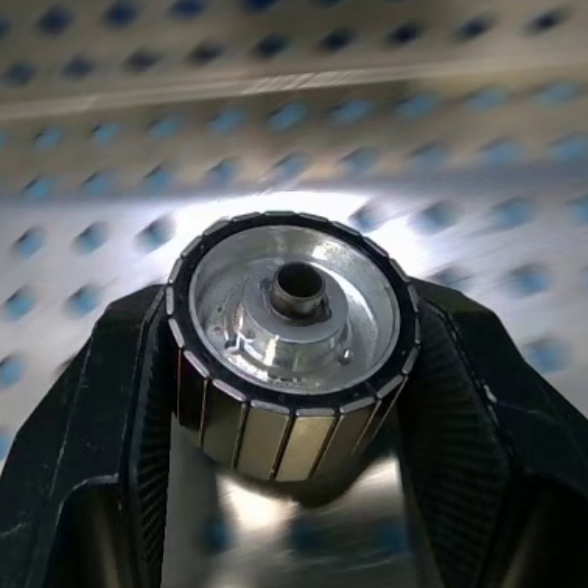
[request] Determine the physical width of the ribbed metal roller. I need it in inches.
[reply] To fit around the ribbed metal roller, the fingers should spread 1.2 inches.
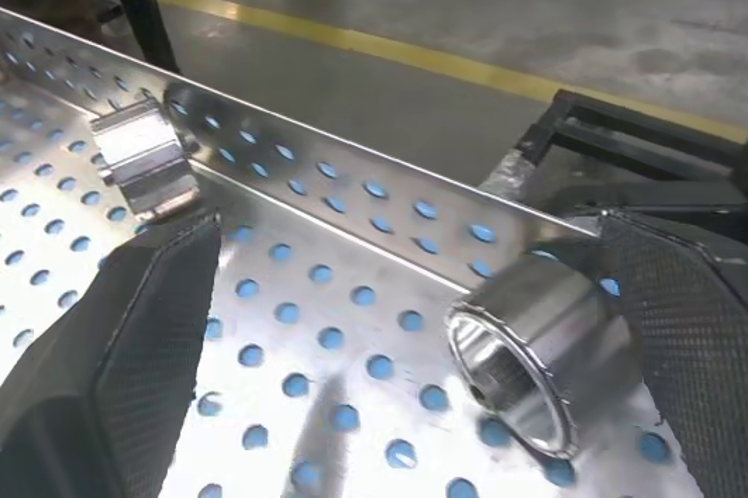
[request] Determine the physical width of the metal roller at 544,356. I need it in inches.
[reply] To fit around the metal roller at 544,356, the fingers should spread 1.4 inches.
